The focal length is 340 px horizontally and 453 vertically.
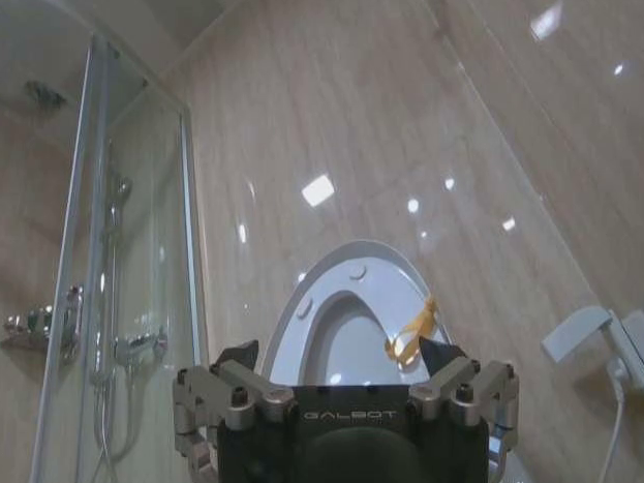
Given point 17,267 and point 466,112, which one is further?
point 17,267

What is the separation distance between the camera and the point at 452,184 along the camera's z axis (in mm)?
919

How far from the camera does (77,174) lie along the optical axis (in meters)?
1.025

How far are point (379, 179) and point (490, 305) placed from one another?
1.413 feet

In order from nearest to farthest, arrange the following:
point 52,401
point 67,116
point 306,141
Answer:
point 52,401
point 306,141
point 67,116

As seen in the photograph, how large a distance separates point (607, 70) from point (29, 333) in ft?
6.171

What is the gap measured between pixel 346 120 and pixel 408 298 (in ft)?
2.386

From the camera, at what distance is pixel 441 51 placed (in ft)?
3.523

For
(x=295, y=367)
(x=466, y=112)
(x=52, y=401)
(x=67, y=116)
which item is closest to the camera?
(x=295, y=367)

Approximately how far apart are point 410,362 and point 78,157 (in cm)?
108.7

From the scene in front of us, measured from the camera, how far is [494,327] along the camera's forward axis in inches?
29.43

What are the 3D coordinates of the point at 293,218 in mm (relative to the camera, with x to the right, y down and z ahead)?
(-97, -59, 1168)

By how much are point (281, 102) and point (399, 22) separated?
0.501 metres

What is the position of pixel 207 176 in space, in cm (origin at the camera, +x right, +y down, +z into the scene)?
(-49.2, -21.1, 147.0)

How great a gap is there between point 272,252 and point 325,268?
47.6cm

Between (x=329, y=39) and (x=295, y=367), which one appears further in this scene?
(x=329, y=39)

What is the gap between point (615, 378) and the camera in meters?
0.578

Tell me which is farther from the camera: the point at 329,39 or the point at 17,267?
the point at 17,267

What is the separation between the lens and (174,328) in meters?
1.174

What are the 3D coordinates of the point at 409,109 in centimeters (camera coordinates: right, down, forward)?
(28.1, -31.5, 107.1)

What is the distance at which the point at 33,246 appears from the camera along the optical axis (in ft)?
5.253

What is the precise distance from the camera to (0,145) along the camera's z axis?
166.0 centimetres

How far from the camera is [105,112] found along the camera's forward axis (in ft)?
3.911
